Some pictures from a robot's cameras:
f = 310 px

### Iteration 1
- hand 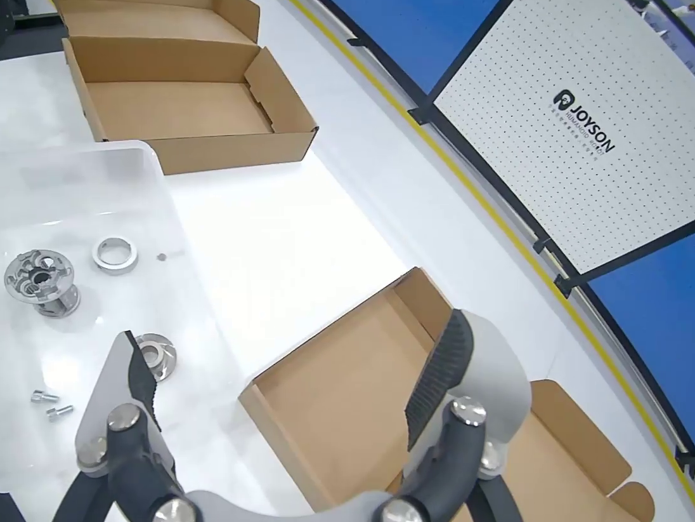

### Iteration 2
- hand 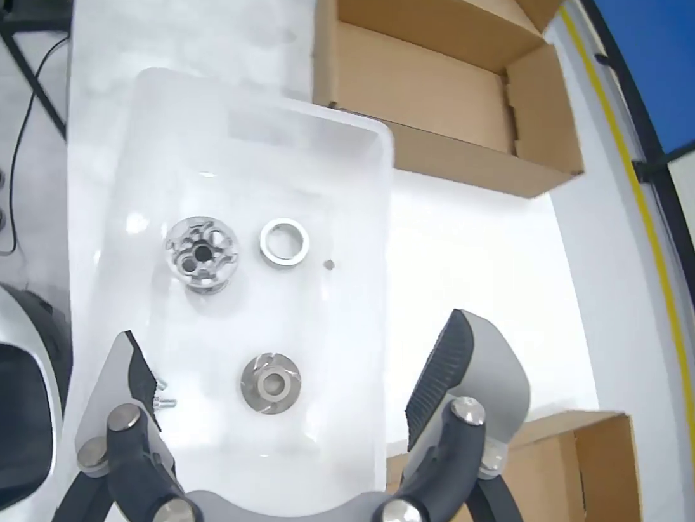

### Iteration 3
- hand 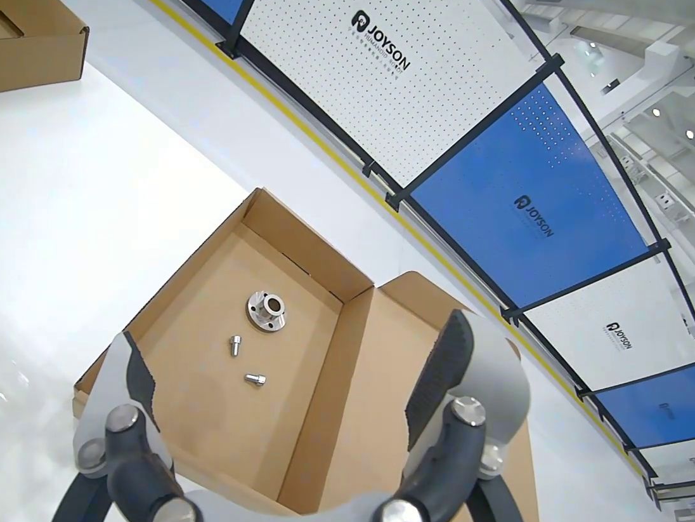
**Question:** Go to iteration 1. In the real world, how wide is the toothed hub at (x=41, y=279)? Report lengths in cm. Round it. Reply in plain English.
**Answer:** Something like 7 centimeters.

